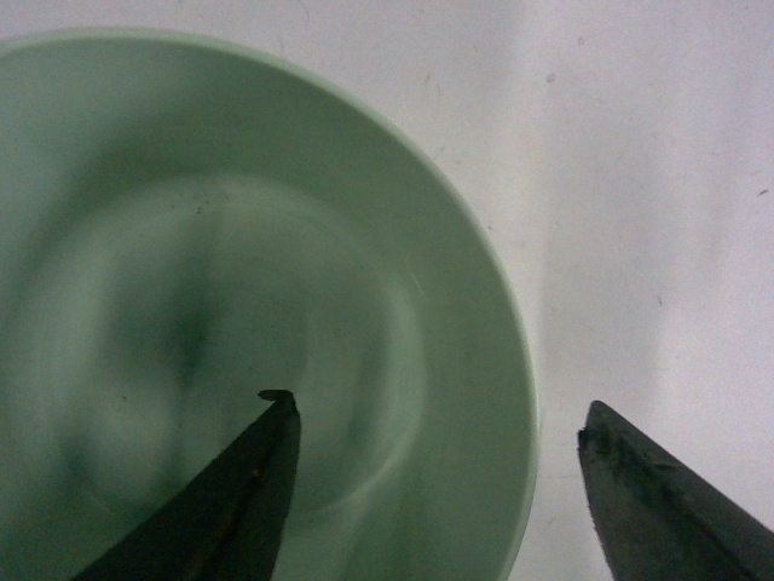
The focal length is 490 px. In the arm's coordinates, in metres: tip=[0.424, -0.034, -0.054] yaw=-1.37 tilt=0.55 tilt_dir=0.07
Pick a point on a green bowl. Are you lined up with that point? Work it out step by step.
Green bowl: pixel (230, 303)
Where the gripper would land: (426, 396)
Error right in the picture ≈ -0.049 m
Error up in the picture ≈ 0.022 m
Picture right, in the arm's axes = (cos(yaw), sin(yaw)) = (cos(-1.37), sin(-1.37)) = (0.199, -0.980)
Picture up, in the arm's axes = (-sin(yaw), cos(yaw)) = (0.980, 0.199)
Move = error right · picture right + error up · picture up = -0.049 · (0.199, -0.980) + 0.022 · (0.980, 0.199) = (0.012, 0.052) m
Target = tip + move = (0.424, -0.034) + (0.012, 0.052) = (0.436, 0.018) m
Distance to move = √(0.012² + 0.052²) = 0.053 m
Lined up (within 0.02 m)? 0.053 ≥ 0.02, so no
